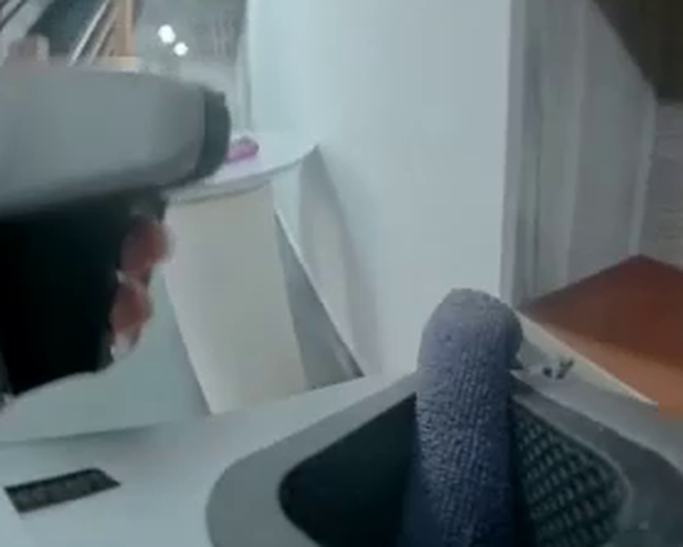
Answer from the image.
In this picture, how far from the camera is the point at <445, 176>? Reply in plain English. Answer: I'd estimate 0.478 metres.
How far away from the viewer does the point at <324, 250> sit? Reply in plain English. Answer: It's 1.356 metres away.
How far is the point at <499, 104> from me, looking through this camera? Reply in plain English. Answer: 0.332 metres, roughly.
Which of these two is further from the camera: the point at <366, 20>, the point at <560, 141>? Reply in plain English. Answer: Farther: the point at <366, 20>
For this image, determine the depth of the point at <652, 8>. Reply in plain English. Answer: It's about 0.134 metres away.
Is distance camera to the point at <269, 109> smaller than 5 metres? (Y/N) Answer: Y
